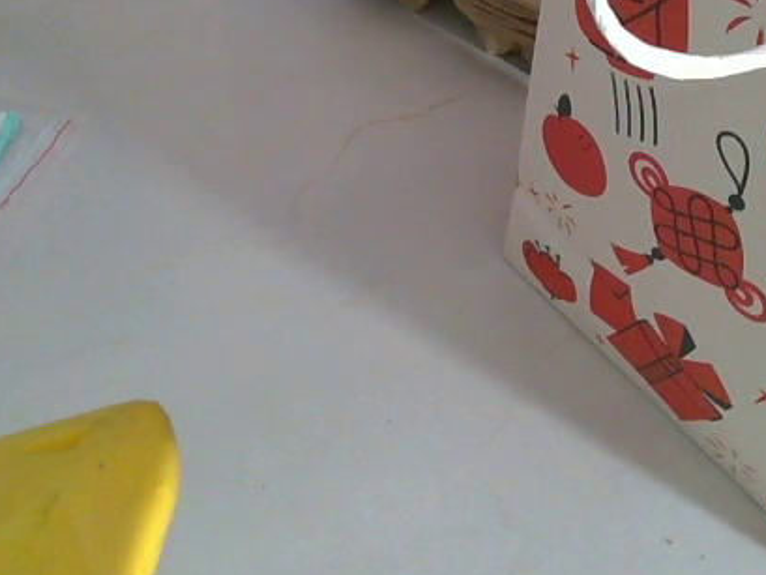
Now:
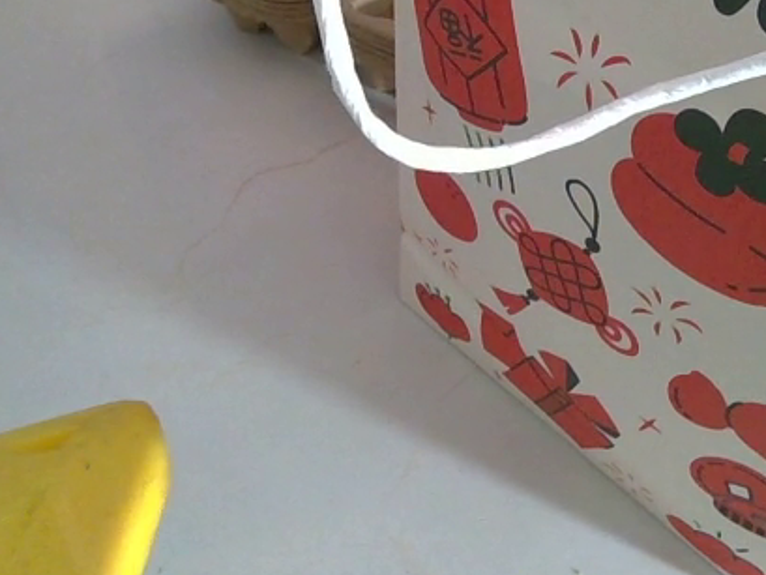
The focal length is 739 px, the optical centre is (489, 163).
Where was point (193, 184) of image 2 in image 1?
[307, 128]
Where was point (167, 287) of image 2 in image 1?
[279, 223]
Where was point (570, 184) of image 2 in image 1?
[722, 137]
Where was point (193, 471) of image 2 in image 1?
[298, 399]
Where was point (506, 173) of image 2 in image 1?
[651, 123]
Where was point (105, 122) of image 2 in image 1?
[226, 63]
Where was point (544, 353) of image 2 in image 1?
[659, 316]
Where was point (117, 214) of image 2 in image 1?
[234, 150]
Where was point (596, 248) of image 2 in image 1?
[740, 205]
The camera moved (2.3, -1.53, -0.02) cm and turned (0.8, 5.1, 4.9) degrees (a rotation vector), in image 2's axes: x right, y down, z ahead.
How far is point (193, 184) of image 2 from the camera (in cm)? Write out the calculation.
Match in image 1: (307, 128)
Lens distortion: small
Without the rotation = (307, 128) rotated by (-0.8, -5.1, -4.9) degrees = (234, 156)
Parallax in x = 234 - 193 = 41 px
Pixels from centre = 234 - 489 = -255 px
Depth = (focal length * move right - pixels from centre * move ahead) / parallax = (739 * 2.3 - (-255) * (-0.02)) / 41 = (1699.7 - 5.1) / 41 = 1694.6 / 41 = 41.3 cm
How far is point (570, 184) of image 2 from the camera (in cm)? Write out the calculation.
Match in image 1: (722, 137)
Lens distortion: small
Without the rotation = (722, 137) rotated by (-0.8, -5.1, -4.9) degrees = (649, 131)
Parallax in x = 649 - 570 = 79 px
Pixels from centre = 649 - 489 = 160 px
Depth = (focal length * move right - pixels from centre * move ahead) / parallax = (739 * 2.3 - 160 * (-0.02)) / 79 = (1699.7 - (-3.2)) / 79 = 1702.9 / 79 = 21.6 cm
